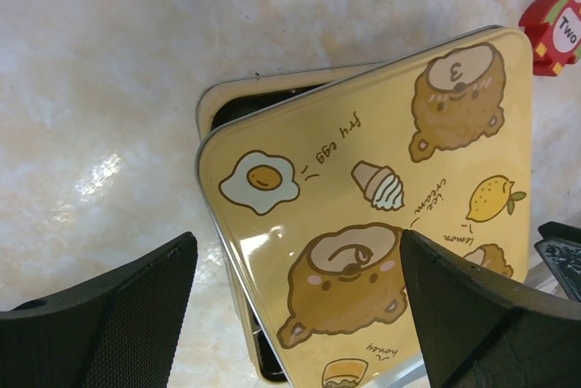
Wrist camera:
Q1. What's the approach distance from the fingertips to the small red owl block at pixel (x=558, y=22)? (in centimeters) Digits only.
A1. 16.9

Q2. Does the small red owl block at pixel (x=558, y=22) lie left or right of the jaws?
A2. right

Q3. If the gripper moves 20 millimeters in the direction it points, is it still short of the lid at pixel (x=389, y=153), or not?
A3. Yes

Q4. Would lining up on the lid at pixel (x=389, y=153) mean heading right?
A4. Yes

